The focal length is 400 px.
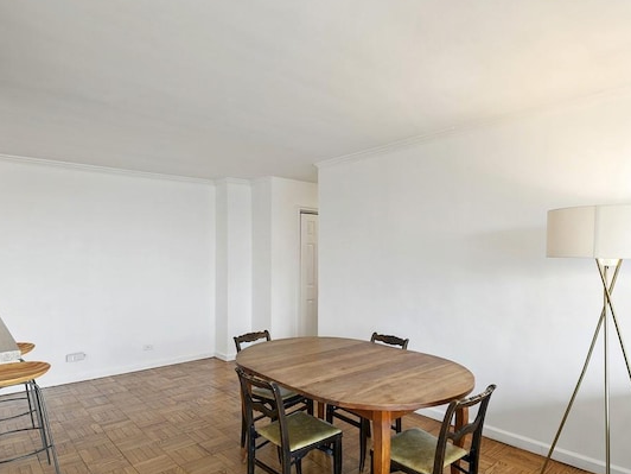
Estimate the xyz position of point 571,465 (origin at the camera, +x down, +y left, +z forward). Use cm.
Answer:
(147, -165, 252)

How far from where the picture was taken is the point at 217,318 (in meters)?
5.48

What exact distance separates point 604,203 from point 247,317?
425 cm

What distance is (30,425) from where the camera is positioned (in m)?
3.35

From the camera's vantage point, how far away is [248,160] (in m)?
4.24

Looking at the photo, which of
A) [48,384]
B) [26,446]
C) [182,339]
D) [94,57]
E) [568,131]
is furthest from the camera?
[182,339]

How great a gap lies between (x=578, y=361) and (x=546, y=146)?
56.1 inches

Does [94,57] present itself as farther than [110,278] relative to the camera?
No

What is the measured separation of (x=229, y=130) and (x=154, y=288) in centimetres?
270

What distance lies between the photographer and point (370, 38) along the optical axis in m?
1.81

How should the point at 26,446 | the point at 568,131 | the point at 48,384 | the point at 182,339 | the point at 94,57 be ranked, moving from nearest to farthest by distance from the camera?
the point at 94,57
the point at 568,131
the point at 26,446
the point at 48,384
the point at 182,339

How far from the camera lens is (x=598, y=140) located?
2421 mm

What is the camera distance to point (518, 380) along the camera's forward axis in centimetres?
278

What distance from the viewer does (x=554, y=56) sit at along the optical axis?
6.36 ft

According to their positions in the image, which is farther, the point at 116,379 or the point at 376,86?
the point at 116,379

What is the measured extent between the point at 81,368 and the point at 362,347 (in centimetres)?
338

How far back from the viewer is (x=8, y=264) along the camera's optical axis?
411 centimetres

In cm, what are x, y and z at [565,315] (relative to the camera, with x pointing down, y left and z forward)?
(51, -163, 255)

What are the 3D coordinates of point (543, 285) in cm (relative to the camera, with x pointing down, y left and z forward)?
(33, -155, 264)

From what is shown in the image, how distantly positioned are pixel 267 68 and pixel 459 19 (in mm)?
979

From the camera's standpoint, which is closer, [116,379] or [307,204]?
[116,379]

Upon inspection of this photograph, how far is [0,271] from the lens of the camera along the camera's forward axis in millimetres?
4064

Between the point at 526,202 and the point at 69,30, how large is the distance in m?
2.81
